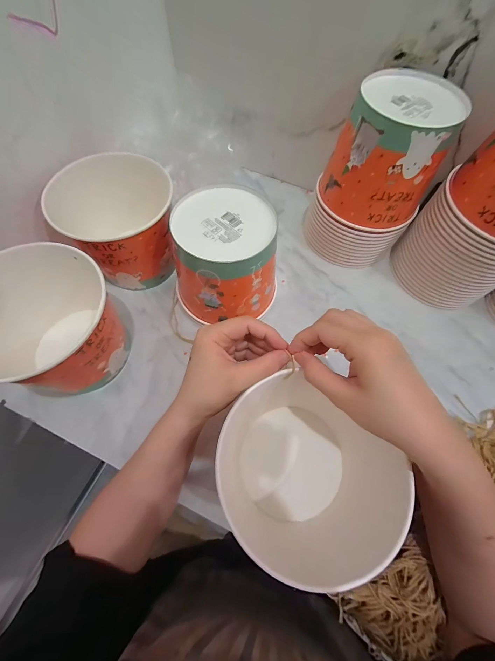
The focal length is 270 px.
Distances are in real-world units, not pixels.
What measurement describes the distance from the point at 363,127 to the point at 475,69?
169 mm

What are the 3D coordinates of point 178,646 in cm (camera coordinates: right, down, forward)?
(-5.9, 27.2, 23.2)

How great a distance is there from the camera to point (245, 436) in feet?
1.151

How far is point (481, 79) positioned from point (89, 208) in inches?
22.43

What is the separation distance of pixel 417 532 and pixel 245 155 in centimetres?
64.5

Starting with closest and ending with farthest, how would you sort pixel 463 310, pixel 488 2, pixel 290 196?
pixel 488 2 < pixel 463 310 < pixel 290 196

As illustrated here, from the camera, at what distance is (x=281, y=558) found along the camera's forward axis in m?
0.310

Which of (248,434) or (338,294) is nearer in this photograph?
(248,434)

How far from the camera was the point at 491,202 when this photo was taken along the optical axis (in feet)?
1.046

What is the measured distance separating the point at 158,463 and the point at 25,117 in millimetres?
426

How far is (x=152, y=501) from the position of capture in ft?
0.912

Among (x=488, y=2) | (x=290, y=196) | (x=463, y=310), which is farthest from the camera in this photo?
(x=290, y=196)

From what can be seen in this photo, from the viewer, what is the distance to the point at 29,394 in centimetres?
35.9

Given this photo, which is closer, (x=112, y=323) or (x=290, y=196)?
(x=112, y=323)

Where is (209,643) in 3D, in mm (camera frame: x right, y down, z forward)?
(-33, 274, 236)

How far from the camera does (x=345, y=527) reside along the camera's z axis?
0.310 meters

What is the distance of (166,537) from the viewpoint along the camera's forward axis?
43.5cm

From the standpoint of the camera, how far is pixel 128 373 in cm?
39.2

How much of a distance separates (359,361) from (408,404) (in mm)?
46

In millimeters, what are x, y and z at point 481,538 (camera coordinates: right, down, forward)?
(177, 157, 203)

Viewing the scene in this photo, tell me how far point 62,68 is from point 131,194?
170 millimetres

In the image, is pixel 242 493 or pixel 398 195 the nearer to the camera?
pixel 242 493

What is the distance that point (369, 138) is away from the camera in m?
0.328
